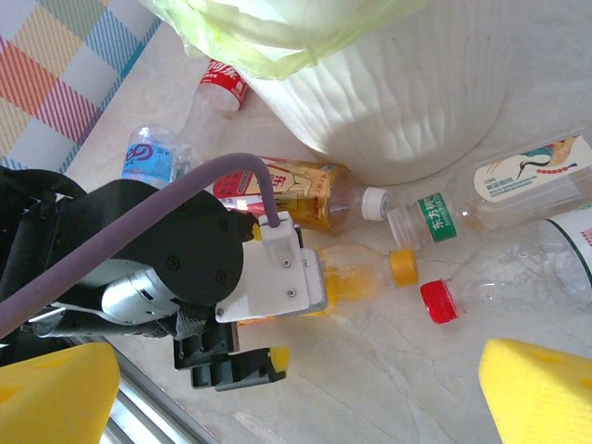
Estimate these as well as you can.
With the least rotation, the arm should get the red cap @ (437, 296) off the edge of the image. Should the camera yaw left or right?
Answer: left
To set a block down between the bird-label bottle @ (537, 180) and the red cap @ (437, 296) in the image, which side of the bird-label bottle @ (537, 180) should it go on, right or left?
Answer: left
